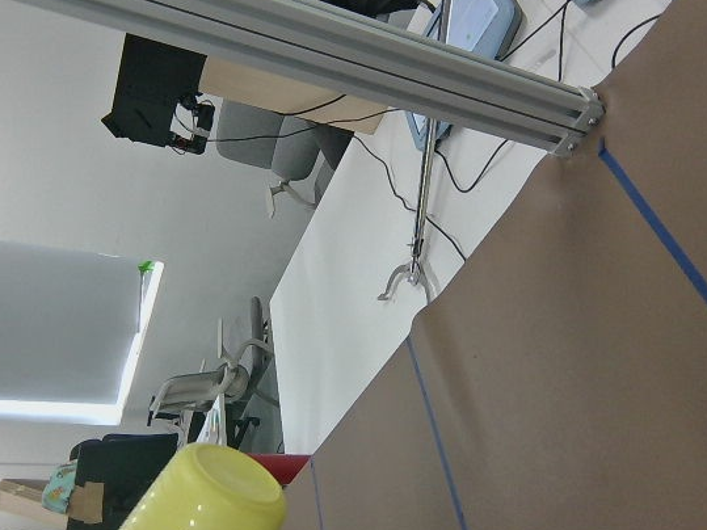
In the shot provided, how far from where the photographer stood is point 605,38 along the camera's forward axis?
30.05 inches

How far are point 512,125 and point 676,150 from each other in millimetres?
144

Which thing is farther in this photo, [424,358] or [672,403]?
[424,358]

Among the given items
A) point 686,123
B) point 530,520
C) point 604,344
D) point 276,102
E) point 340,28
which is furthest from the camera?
point 276,102

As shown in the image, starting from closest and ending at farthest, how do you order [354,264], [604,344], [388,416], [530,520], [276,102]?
[604,344] < [530,520] < [388,416] < [276,102] < [354,264]

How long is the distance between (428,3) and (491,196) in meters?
0.473

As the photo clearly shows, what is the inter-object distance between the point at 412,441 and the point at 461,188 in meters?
0.415

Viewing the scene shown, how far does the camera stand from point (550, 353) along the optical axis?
63.0 cm

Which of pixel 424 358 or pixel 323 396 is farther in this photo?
pixel 323 396

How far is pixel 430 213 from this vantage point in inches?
42.64

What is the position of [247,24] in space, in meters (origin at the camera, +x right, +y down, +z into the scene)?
(-0.083, -0.188, 0.466)

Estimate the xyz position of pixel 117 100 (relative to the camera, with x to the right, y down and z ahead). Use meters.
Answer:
(-0.472, -0.329, 1.193)

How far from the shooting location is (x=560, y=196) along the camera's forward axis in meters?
0.645

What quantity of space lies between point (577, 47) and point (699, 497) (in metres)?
0.573

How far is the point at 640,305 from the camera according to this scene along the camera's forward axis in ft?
1.771

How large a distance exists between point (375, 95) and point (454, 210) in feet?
1.661

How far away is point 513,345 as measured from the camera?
2.242 feet

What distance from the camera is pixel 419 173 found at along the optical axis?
44.82 inches

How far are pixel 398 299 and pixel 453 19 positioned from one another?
50.9 cm

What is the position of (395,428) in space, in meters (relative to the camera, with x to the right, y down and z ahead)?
(0.061, 0.238, 0.890)

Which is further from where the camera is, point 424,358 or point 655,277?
point 424,358

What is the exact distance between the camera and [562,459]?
0.597m

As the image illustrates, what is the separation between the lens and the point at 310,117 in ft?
4.251
